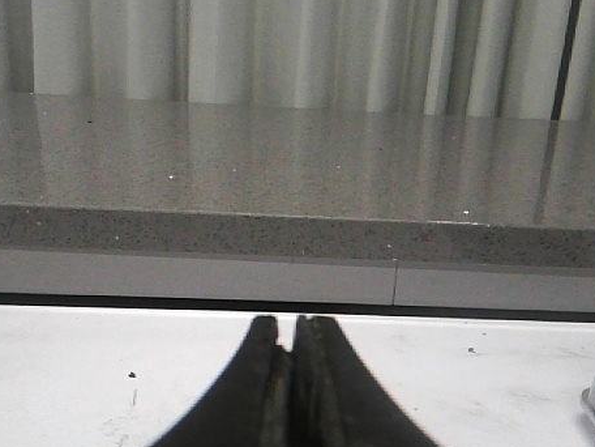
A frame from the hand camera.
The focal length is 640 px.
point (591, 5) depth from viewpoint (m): 0.992
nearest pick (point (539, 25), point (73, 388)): point (73, 388)
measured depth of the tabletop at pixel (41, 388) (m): 0.467
